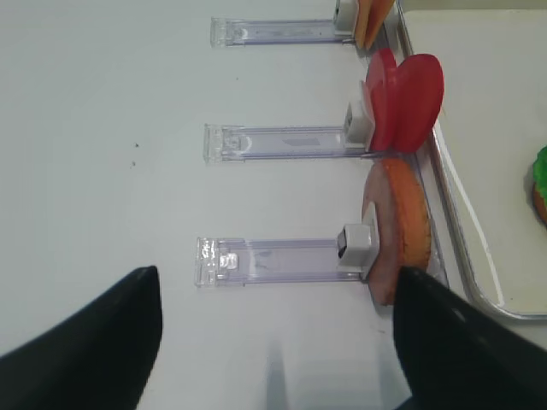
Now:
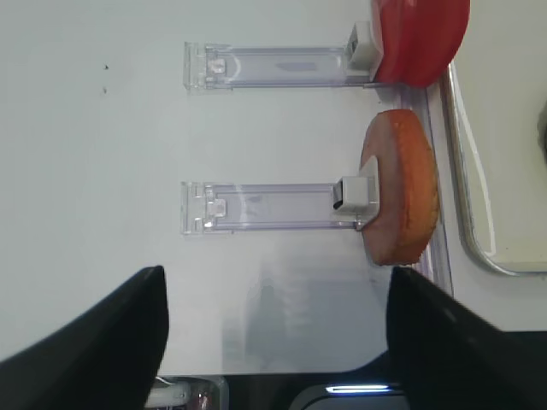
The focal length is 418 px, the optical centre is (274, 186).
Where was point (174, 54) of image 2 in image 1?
[196, 134]
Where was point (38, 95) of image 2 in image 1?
[75, 167]
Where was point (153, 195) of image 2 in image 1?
[170, 250]
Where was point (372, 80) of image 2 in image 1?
[367, 151]
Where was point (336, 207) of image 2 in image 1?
[341, 254]
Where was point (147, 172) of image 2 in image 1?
[166, 230]
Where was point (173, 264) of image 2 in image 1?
[184, 316]
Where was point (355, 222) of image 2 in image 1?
[361, 273]
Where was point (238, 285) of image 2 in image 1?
[248, 336]
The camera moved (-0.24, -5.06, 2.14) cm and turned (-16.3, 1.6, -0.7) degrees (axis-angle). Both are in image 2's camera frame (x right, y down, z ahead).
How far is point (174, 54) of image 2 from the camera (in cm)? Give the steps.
Same point in image 1: (196, 134)
Lens distortion: small
Without the rotation = (196, 134) rotated by (16.3, -1.6, 0.7) degrees = (178, 3)
Disparity in y = 3 - 54 = -51 px
Pixels from centre = 3 - 186 = -183 px
Depth = (focal length * move down - pixels from centre * move ahead) / disparity = (418 * (-5.06) - (-183) * 2.14) / (-51) = (-2115.08 - (-391.62)) / (-51) = -1723.46 / (-51) = 33.8 cm
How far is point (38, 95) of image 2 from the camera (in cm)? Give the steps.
Same point in image 1: (75, 167)
Lens distortion: small
Without the rotation = (75, 167) rotated by (16.3, -1.6, 0.7) degrees = (50, 39)
Disparity in y = 39 - 95 = -56 px
Pixels from centre = 39 - 186 = -147 px
Depth = (focal length * move down - pixels from centre * move ahead) / disparity = (418 * (-5.06) - (-147) * 2.14) / (-56) = (-2115.08 - (-314.58)) / (-56) = -1800.5 / (-56) = 32.2 cm
